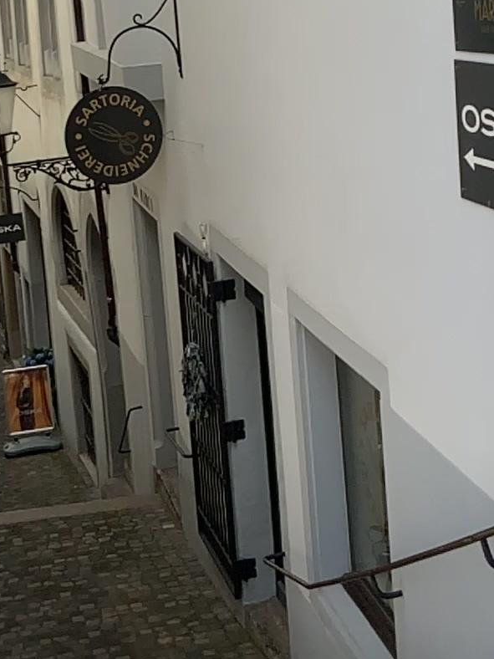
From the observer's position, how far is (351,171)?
15.5 ft

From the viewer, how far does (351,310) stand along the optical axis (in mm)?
4953

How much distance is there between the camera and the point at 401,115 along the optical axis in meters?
4.21

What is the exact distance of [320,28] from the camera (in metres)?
4.84

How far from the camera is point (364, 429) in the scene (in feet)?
16.6
